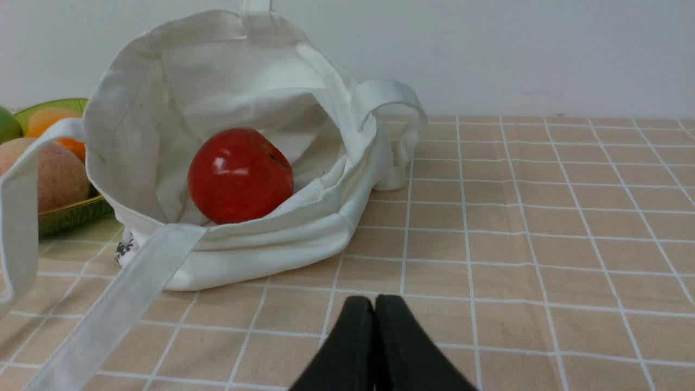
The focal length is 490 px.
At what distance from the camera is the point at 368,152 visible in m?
0.333

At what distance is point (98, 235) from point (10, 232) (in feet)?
0.281

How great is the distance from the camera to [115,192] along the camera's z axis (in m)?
0.334

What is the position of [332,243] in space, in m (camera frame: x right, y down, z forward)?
(-0.010, 0.028, 0.320)

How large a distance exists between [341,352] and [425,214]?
324 mm

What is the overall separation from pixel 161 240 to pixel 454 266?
7.84 inches

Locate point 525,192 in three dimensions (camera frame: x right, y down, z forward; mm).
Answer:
(157, -7, 435)

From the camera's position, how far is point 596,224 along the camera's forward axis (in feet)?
1.304

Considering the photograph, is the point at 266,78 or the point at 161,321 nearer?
the point at 161,321

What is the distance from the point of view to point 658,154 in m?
0.492

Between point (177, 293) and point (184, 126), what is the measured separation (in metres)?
0.165

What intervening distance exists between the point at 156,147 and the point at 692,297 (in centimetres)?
40.2

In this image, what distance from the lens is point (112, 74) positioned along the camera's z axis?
35.2 centimetres

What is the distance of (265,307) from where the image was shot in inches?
12.61

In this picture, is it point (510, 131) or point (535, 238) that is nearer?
point (535, 238)

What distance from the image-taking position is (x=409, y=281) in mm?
342

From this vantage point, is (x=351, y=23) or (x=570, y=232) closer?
(x=570, y=232)

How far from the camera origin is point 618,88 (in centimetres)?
54.0

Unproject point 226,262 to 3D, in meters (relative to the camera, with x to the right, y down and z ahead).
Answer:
(-0.077, 0.040, 0.312)

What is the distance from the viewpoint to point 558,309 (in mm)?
322

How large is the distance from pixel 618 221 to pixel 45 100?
64.8 centimetres
